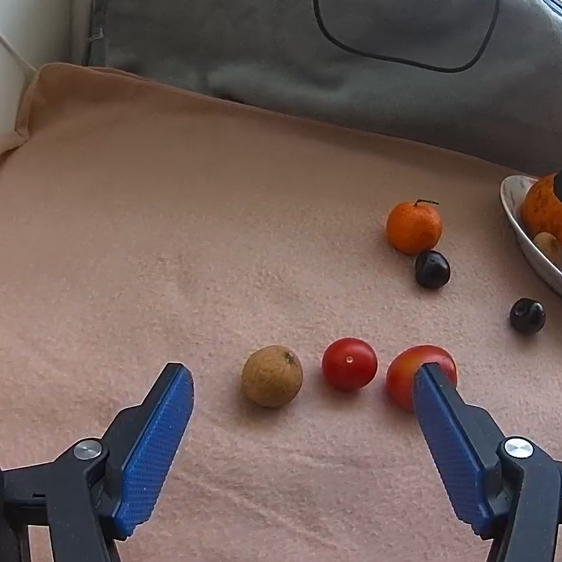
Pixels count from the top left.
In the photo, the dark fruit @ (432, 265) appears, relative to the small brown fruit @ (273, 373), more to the right.
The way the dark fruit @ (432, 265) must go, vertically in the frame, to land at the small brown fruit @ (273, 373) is down.
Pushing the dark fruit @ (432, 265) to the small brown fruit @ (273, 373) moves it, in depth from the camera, closer
